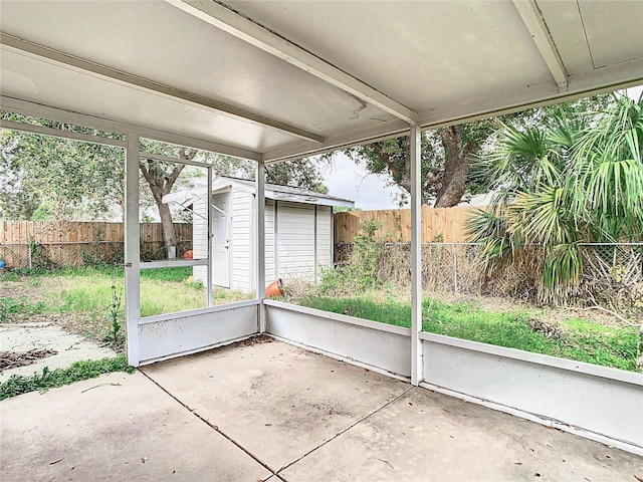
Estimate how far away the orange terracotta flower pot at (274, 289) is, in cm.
544.9
